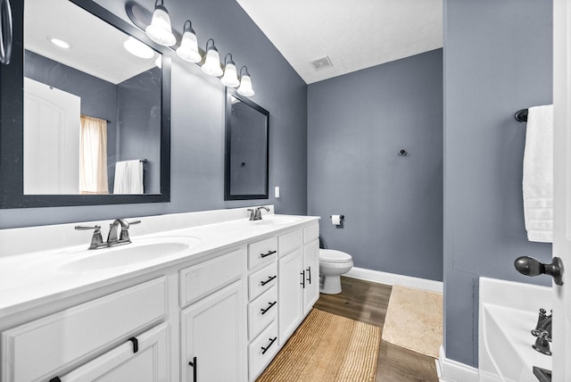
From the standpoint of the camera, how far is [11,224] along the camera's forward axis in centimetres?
77

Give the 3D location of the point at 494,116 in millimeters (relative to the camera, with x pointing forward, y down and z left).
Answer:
(1157, -397, -1116)

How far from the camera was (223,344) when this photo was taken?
0.93 m

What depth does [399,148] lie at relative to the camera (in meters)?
2.47

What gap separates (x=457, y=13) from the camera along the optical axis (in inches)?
48.6

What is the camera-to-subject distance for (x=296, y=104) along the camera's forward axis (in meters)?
2.76

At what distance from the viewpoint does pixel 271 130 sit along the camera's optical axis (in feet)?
7.40

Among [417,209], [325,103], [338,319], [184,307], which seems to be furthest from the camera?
[325,103]

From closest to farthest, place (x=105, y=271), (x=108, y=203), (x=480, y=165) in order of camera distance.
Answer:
(x=105, y=271)
(x=108, y=203)
(x=480, y=165)

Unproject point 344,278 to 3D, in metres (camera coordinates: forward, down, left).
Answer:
(2.70, 1.10, -0.74)

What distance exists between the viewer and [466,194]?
1229mm

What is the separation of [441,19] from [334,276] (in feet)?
8.62

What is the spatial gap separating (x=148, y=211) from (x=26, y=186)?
17.7 inches

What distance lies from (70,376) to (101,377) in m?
0.08

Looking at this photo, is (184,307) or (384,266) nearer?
(184,307)

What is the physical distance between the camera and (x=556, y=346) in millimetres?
466

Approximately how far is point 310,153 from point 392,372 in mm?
2372

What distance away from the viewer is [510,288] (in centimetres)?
111

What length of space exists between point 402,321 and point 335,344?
2.29 ft

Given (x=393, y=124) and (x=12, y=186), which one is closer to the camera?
(x=12, y=186)

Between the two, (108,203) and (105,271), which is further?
(108,203)

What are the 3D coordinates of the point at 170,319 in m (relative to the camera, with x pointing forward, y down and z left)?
(0.72, 0.43, 0.38)

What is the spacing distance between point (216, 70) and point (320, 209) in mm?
2058
